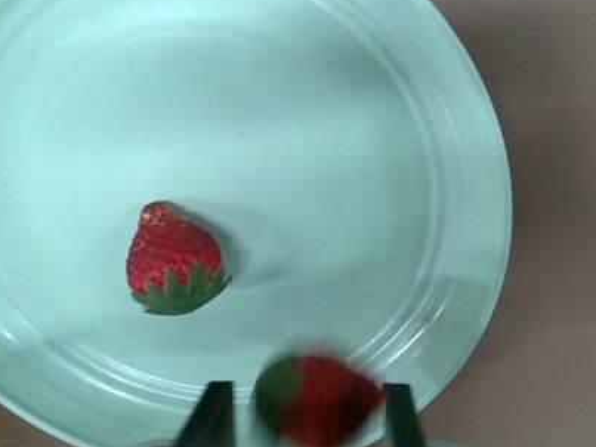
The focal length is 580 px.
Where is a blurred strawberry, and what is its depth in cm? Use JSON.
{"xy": [317, 401], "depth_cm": 15.2}
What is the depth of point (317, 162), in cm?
18.7
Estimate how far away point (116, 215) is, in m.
0.197
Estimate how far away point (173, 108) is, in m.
0.183
